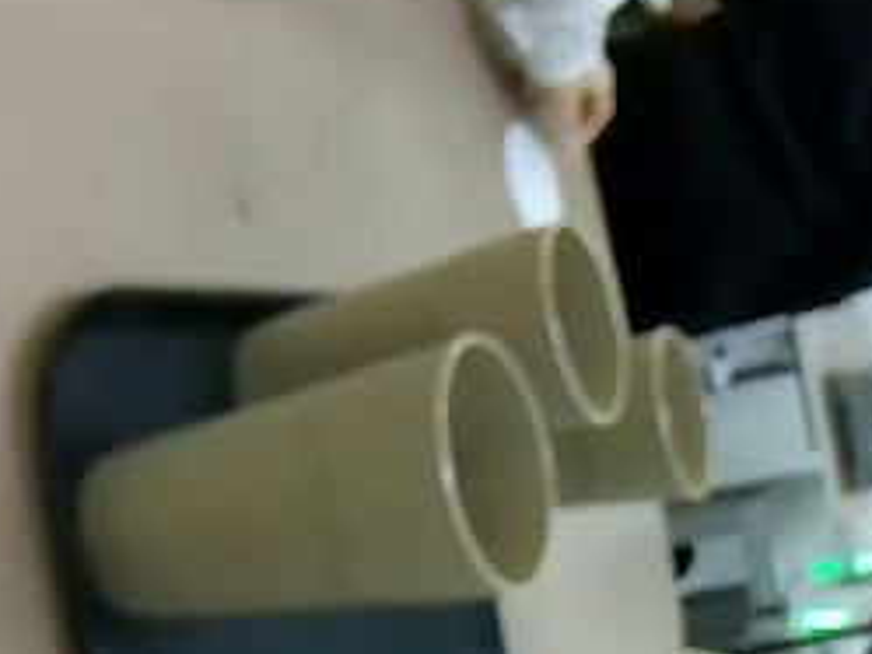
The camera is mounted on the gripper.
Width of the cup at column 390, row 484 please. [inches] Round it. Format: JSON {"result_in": 3}
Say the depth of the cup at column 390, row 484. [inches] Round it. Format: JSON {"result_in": 15}
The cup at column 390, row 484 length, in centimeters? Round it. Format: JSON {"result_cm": 17}
